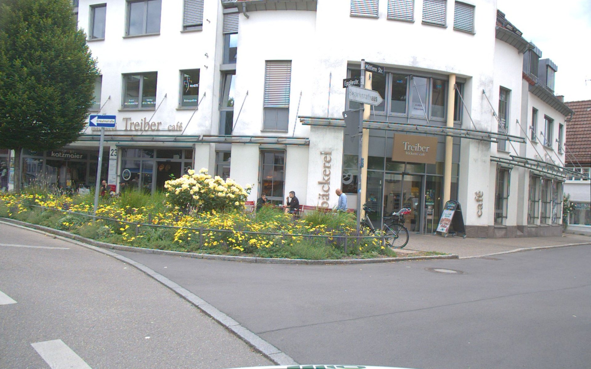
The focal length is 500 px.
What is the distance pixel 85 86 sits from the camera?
18.7 meters

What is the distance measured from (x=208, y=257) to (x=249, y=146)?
11.0m

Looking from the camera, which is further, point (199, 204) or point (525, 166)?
point (525, 166)

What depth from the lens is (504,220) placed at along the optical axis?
73.6 ft

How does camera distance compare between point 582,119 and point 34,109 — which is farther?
point 582,119

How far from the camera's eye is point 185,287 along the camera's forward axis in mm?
6653

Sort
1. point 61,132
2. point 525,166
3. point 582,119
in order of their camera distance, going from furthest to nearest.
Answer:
point 582,119 → point 525,166 → point 61,132

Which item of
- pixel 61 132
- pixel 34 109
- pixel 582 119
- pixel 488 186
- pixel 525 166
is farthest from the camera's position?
pixel 582 119

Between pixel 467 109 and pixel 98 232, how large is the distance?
15.4m

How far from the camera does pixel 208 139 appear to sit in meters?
18.9

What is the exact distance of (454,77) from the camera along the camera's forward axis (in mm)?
20061

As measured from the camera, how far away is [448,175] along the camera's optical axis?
786 inches

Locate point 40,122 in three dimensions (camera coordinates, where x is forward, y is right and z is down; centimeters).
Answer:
(1836, -959, -207)

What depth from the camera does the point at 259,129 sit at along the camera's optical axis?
65.1ft

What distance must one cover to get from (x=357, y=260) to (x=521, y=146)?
1749cm

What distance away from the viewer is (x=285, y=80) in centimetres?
1971

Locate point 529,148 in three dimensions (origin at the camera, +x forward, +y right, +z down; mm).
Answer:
(24281, 11184, -1556)

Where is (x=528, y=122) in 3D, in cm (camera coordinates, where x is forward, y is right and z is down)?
(2426, 1117, -273)

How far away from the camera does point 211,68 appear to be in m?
20.8

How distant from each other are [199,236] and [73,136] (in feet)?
38.3

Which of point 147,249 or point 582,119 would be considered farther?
point 582,119

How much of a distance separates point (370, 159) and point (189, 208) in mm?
9111

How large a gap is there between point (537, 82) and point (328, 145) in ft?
39.7
